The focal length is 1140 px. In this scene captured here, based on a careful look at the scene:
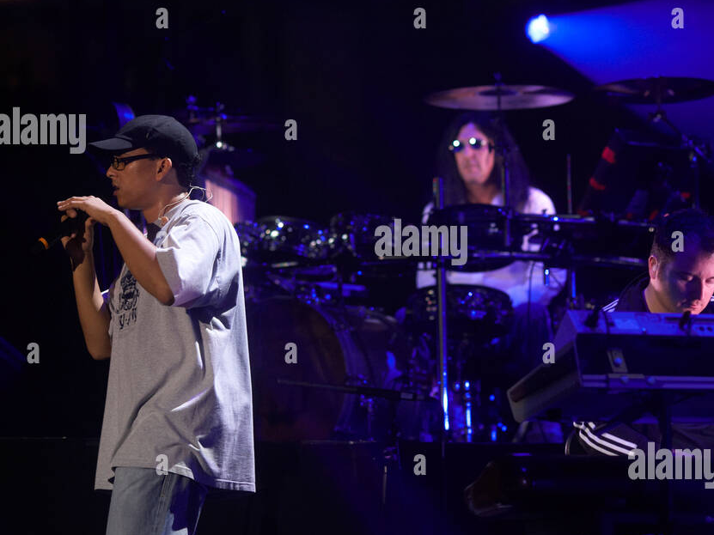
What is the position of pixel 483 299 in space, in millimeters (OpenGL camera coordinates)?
(721, -181, -6487)

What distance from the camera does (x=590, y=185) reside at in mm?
6682

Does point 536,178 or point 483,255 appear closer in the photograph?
point 483,255

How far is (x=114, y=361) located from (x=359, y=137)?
5.59 meters

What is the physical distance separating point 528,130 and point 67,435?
14.8 ft

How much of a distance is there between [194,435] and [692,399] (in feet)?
4.86

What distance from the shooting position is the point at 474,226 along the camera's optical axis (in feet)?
20.4

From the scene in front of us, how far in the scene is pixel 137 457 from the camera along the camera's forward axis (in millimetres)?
3125

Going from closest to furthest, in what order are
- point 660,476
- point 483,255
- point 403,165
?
point 660,476 → point 483,255 → point 403,165

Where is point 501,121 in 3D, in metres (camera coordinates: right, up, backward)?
(0.93, 0.94, -7.30)

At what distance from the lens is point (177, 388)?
10.5 feet

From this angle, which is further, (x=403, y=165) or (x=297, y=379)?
(x=403, y=165)

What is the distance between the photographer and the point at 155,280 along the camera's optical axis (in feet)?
10.2

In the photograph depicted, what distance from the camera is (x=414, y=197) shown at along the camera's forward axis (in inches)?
344

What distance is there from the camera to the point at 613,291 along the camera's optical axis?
291 inches

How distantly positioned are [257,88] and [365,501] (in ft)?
15.1

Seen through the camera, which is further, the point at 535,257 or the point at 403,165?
the point at 403,165

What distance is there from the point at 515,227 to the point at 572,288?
0.50m

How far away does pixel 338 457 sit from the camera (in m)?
4.60

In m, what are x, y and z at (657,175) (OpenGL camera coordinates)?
(1.73, 0.53, -6.51)

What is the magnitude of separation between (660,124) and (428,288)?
219 centimetres

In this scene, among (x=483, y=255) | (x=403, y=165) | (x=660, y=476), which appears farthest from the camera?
(x=403, y=165)

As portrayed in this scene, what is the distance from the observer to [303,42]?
8747 mm
